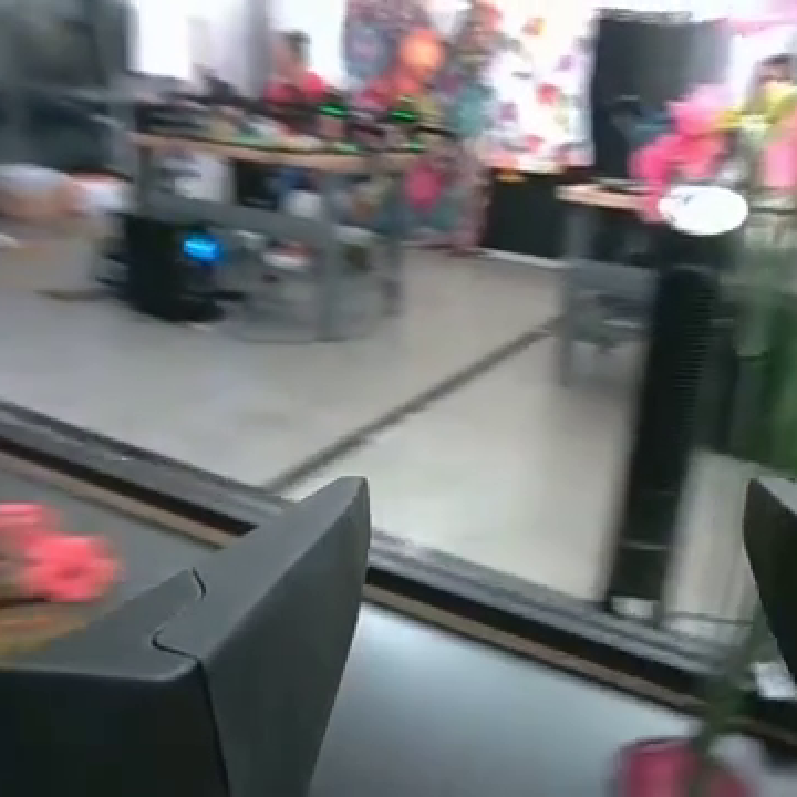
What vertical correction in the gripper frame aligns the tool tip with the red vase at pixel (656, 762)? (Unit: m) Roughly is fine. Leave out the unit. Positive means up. -0.22
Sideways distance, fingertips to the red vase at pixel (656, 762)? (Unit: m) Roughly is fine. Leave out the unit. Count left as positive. -0.06
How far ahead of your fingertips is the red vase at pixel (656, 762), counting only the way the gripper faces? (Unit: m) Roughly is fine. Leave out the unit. 0.15
